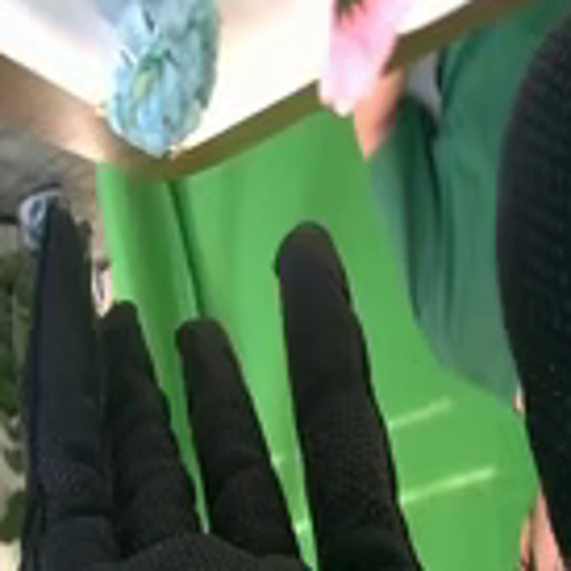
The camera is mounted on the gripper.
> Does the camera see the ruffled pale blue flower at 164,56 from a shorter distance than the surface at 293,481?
yes
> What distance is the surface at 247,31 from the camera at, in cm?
21.1 cm
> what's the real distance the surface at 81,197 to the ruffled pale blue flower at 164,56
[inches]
120.5 in
